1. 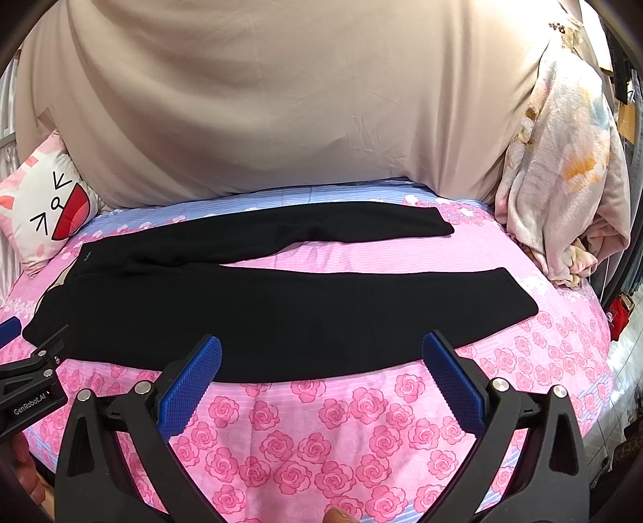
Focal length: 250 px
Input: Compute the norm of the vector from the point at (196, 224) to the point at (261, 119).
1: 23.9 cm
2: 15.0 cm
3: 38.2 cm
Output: 1
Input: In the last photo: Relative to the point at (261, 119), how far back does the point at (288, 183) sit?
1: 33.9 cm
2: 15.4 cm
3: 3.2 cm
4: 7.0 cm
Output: 2
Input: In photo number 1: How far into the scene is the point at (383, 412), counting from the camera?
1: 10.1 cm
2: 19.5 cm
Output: 2
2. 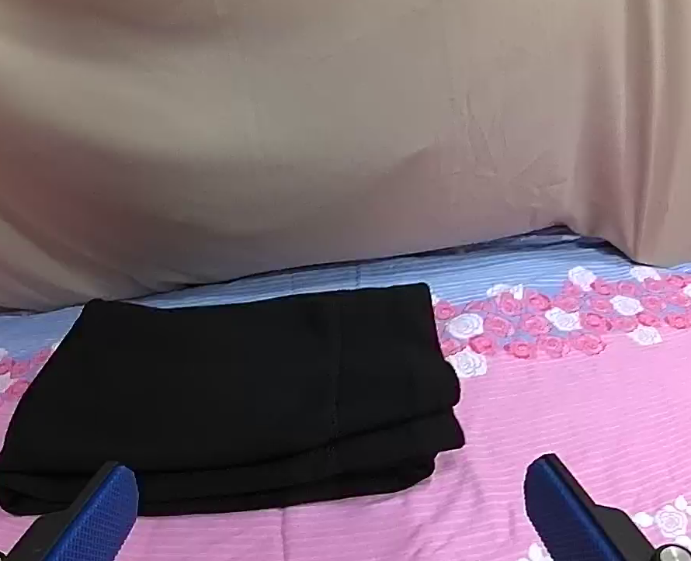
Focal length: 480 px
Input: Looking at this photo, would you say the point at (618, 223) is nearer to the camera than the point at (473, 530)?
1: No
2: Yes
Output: 1
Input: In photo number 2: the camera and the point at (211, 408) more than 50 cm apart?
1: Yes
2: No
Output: 2
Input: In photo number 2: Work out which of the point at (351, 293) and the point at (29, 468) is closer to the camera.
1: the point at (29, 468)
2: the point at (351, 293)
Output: 1
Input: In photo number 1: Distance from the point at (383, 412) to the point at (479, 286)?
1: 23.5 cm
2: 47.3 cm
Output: 1
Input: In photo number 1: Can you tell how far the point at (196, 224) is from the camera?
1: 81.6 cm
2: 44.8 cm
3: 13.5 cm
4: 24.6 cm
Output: 2
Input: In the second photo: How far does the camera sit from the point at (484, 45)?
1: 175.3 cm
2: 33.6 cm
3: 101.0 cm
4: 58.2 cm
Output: 2
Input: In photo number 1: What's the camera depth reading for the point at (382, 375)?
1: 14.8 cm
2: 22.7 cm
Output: 2
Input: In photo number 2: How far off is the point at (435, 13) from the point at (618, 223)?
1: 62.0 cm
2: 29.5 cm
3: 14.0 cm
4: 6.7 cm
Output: 2
